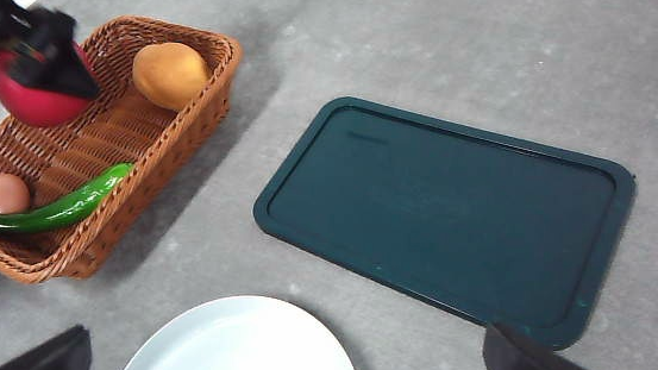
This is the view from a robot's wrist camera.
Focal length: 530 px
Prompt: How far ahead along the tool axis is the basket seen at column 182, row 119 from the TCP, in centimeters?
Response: 36.2 cm or so.

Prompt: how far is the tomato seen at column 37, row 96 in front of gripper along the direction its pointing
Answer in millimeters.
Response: 319 mm ahead.

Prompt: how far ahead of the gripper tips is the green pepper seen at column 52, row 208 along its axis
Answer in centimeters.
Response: Still 34.7 cm.

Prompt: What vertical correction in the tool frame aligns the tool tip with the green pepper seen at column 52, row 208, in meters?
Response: It's 0.099 m down.

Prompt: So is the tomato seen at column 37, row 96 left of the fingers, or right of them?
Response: Going by the photo, left.

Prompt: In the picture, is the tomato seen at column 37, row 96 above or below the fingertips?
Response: In the picture, the tomato seen at column 37, row 96 is above the fingertips.

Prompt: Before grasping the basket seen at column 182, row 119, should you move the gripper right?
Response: no

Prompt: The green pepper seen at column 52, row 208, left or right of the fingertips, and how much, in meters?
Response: About 0.209 m left, I think.

